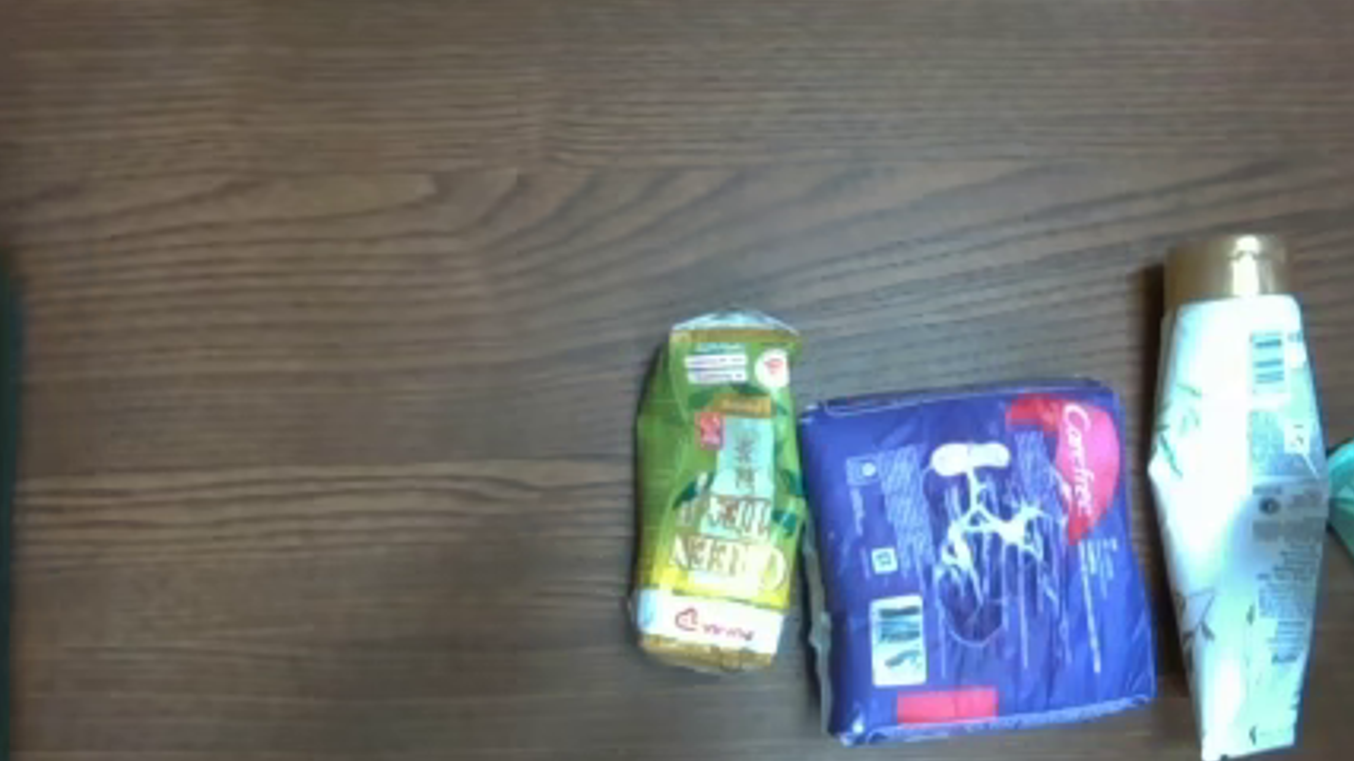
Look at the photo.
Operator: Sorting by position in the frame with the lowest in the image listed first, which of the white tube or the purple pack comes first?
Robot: The purple pack
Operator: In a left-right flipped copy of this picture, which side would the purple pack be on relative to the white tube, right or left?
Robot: Right
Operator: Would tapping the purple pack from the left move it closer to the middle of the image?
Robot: No
